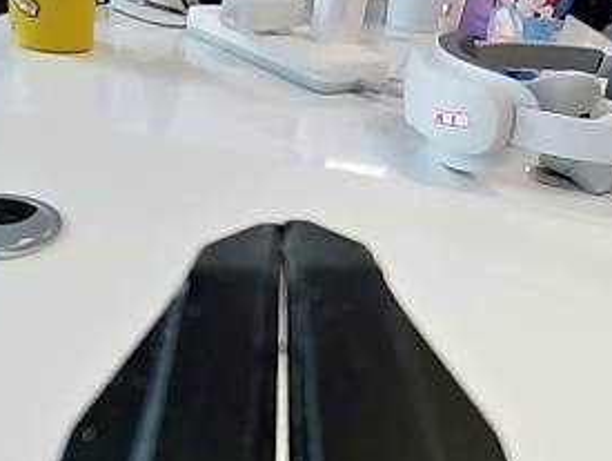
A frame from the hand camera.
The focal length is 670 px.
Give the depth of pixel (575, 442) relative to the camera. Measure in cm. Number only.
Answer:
23.6
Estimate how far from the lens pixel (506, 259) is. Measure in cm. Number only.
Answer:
34.9
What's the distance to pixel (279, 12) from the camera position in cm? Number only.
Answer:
62.2
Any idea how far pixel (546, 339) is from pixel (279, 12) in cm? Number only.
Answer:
43.4
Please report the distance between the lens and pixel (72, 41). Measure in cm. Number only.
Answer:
56.1
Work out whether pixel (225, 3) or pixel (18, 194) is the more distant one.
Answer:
pixel (225, 3)
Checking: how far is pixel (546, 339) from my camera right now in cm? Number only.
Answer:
28.9
